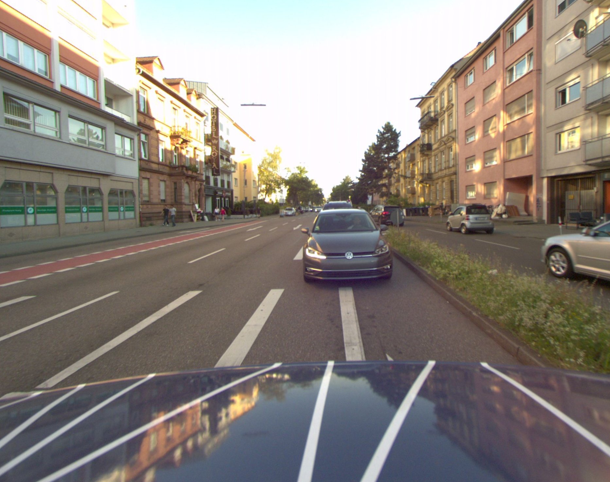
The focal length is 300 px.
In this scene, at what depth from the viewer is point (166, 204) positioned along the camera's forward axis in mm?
29570

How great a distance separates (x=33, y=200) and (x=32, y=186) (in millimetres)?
750

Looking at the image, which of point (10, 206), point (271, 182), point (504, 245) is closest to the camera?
point (504, 245)

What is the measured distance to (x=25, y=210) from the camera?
16528mm

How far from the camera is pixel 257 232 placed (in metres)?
20.7

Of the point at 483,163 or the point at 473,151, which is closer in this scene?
the point at 483,163

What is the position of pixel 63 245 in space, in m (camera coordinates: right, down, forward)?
(-11.56, 0.14, 15.67)

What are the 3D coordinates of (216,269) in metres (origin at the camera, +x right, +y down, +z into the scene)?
(-2.41, 0.76, 8.73)

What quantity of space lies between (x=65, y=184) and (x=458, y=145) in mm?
33820

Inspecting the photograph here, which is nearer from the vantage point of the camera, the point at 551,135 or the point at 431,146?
the point at 551,135

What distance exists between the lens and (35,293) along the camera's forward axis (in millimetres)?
7238

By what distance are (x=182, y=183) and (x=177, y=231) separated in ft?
25.9

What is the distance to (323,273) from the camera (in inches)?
211

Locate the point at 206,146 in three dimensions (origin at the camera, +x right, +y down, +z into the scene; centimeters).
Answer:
(-1237, -1221, 3853)

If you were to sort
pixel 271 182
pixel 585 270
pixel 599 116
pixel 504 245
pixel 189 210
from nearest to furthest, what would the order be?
pixel 585 270, pixel 504 245, pixel 599 116, pixel 189 210, pixel 271 182

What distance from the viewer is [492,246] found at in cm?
1123

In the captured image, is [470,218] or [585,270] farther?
[470,218]

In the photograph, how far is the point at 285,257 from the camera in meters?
10.2

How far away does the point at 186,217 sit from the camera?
30.7 meters

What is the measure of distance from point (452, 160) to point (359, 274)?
32.5 metres

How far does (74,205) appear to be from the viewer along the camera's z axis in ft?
65.7

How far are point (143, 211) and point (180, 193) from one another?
4875 millimetres

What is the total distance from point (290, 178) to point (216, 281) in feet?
172
